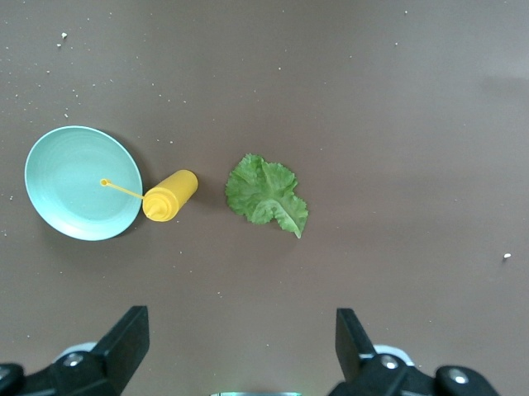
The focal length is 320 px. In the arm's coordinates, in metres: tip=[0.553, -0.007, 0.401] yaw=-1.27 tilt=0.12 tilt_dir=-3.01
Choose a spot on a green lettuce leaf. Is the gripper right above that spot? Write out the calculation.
Green lettuce leaf: at (259, 186)
Spot straight below the gripper: (262, 180)
Offset right in the image ≈ -0.005 m
Offset up in the image ≈ -0.009 m
Image right, in the arm's axes = (cos(yaw), sin(yaw)) = (cos(-1.27), sin(-1.27)) = (0.296, -0.955)
Image up, in the arm's axes = (-sin(yaw), cos(yaw)) = (0.955, 0.296)
Move = offset right × image right + offset up × image up = -0.005 × (0.296, -0.955) + (-0.009) × (0.955, 0.296) = (-0.010, 0.002) m
Target = tip + move = (0.553, -0.007) + (-0.010, 0.002) = (0.543, -0.005) m
Length of the move = √((-0.010)² + 0.002²) = 0.010 m
Lined up (within 0.02 m)? 0.010 < 0.02, so yes
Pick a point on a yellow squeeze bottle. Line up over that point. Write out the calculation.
Yellow squeeze bottle: at (164, 200)
Spot straight below the gripper: (262, 180)
Offset right in the image ≈ -0.124 m
Offset up in the image ≈ 0.001 m
Image right, in the arm's axes = (cos(yaw), sin(yaw)) = (cos(-1.27), sin(-1.27)) = (0.296, -0.955)
Image up, in the arm's axes = (-sin(yaw), cos(yaw)) = (0.955, 0.296)
Move = offset right × image right + offset up × image up = -0.124 × (0.296, -0.955) + 0.001 × (0.955, 0.296) = (-0.036, 0.119) m
Target = tip + move = (0.553, -0.007) + (-0.036, 0.119) = (0.517, 0.112) m
Length of the move = √((-0.036)² + 0.119²) = 0.124 m
Lined up before the move (within 0.02 m)? 0.124 ≥ 0.02, so no
